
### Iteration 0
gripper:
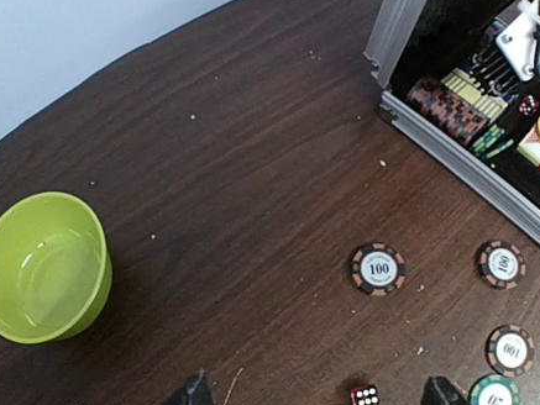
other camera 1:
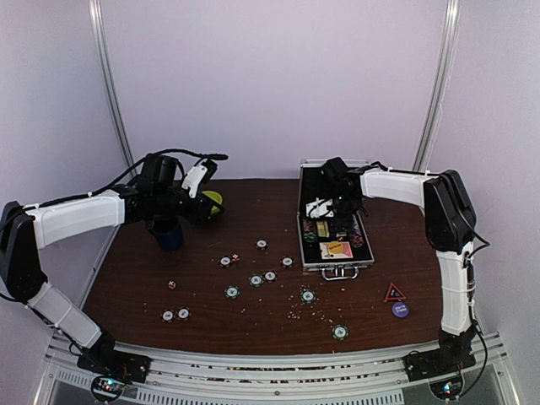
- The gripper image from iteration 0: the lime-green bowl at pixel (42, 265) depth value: 30.1 centimetres

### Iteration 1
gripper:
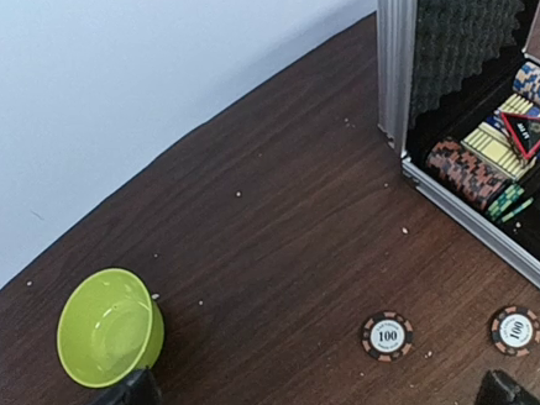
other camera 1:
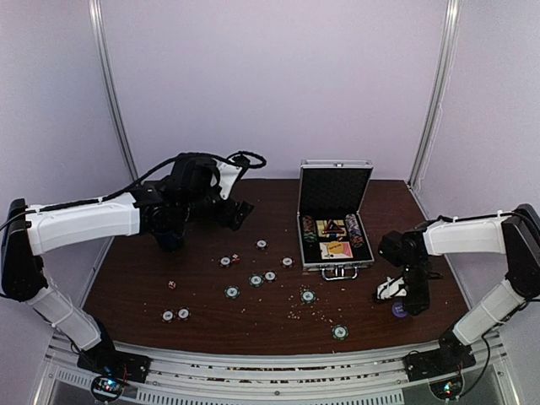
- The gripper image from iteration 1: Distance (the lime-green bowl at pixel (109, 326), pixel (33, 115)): 24.1 centimetres
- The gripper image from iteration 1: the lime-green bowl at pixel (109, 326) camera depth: 39.0 centimetres
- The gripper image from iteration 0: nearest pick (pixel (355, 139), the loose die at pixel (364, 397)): the loose die at pixel (364, 397)
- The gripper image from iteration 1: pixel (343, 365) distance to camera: 31.1 centimetres
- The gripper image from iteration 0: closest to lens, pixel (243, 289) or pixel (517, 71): pixel (517, 71)
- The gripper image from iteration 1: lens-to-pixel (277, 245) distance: 39.5 centimetres
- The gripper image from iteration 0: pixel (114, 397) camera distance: 26.4 centimetres
